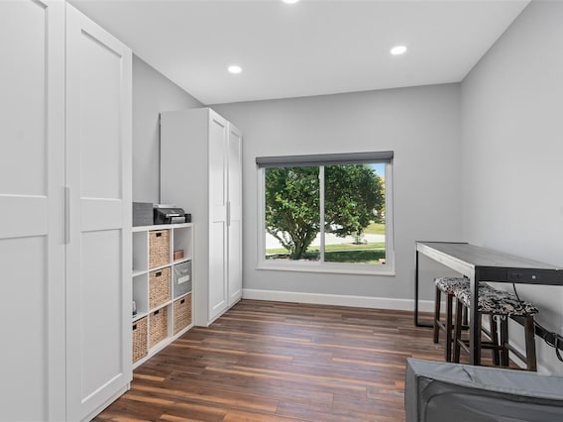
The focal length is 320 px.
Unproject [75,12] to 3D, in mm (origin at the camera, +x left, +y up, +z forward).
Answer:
(1048, 1012, 1642)

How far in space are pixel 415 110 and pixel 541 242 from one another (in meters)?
2.03

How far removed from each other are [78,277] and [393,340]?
245 centimetres

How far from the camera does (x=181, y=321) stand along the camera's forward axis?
2966 millimetres

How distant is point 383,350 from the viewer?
2627 millimetres

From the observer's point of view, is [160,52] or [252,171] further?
[252,171]

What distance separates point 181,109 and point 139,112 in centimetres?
77

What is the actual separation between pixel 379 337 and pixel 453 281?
822 mm

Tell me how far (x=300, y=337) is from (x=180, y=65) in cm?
275

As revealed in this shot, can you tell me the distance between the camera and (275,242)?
4.17 metres

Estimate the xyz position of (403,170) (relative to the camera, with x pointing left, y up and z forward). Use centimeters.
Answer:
(-138, 45, 366)

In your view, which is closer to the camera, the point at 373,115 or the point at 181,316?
the point at 181,316

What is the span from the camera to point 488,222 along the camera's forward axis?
2.87 m

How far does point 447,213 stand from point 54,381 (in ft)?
11.8

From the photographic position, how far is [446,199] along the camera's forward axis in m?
3.55

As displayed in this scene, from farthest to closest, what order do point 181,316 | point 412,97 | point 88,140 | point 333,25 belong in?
point 412,97 → point 181,316 → point 333,25 → point 88,140

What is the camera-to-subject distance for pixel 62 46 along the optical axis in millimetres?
1566

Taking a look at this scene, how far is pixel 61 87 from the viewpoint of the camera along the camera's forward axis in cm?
156

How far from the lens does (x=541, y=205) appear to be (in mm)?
2100

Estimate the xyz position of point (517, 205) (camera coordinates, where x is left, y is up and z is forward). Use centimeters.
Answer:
(-172, 4, 238)

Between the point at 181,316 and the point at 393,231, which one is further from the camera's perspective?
the point at 393,231

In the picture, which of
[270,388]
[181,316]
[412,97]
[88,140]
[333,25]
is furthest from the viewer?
[412,97]

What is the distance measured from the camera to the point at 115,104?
76.1 inches
